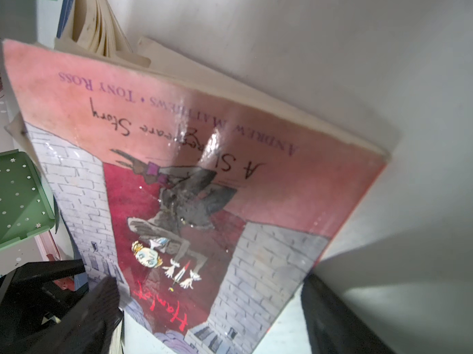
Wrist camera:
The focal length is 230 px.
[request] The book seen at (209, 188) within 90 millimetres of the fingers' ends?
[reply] yes
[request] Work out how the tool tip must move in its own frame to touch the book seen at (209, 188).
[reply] left by 1 millimetre, up by 37 millimetres, forward by 13 millimetres
